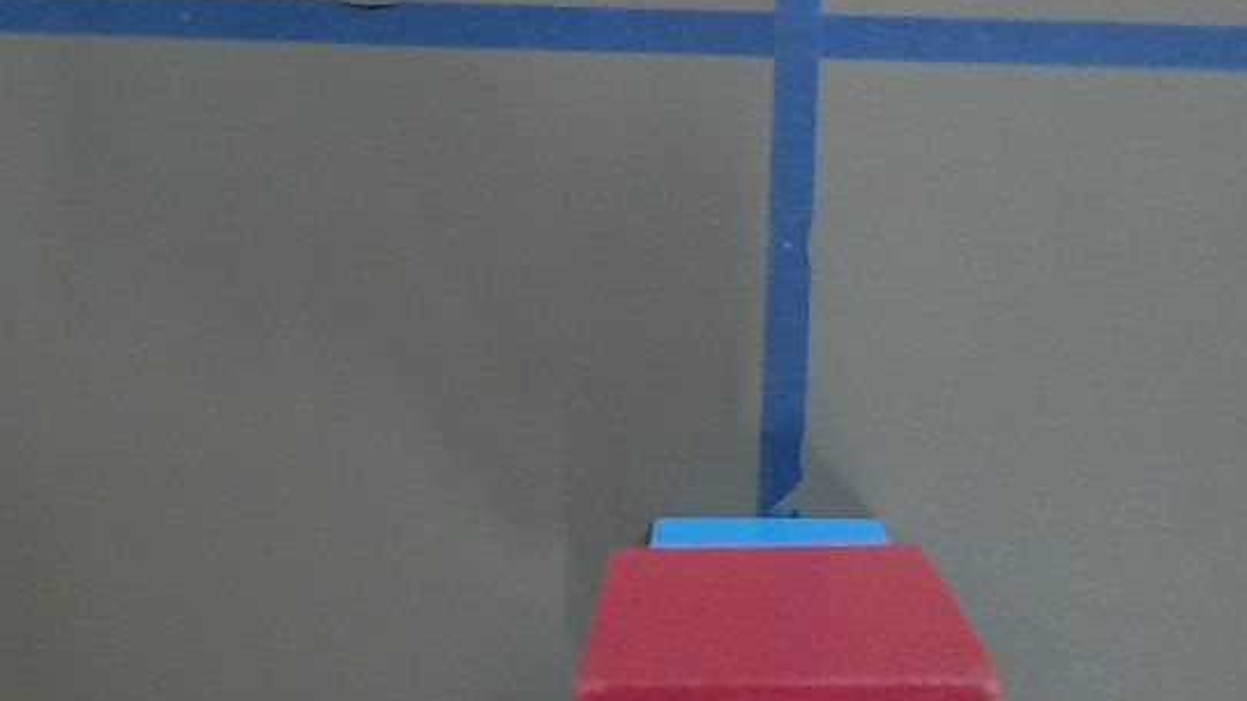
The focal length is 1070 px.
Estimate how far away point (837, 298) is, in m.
0.240
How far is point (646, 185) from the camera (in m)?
0.240
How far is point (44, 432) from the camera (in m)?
0.240
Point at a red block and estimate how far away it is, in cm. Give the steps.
Position in the image: (729, 653)
Opposite edges: (584, 653), (987, 653)
Size in the image = 987 - 584 = 403 px
Actual size: about 5.1 cm
Distance = focal length * actual size / size in the image = 1070 * 5.1 / 403 = 13.5 cm
